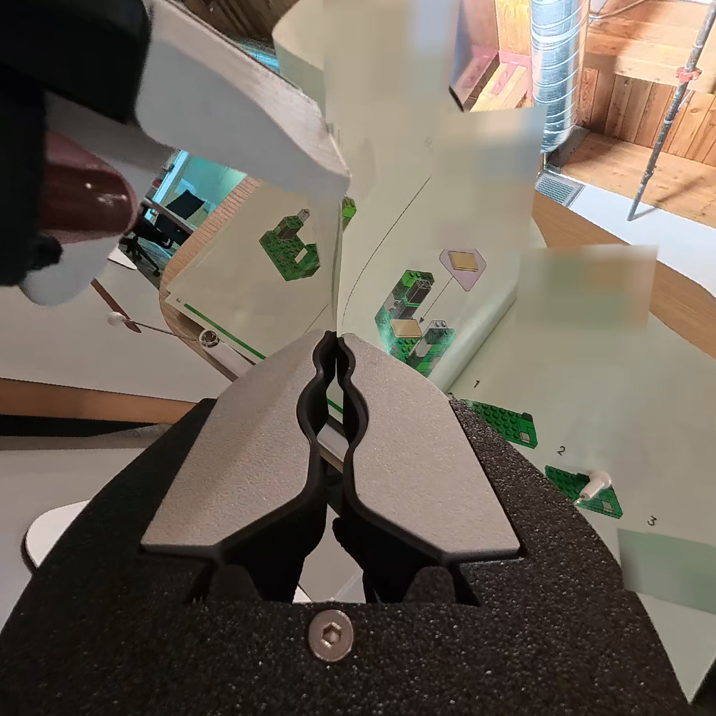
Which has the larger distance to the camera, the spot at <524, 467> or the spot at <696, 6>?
The more distant is the spot at <696, 6>.
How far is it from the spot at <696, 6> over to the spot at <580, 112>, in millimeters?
1206 mm
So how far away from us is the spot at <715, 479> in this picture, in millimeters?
Depth: 237 mm.
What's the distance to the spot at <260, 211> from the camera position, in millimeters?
Its depth is about 276 mm.
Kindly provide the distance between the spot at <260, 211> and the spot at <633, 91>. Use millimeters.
approx 3960 mm
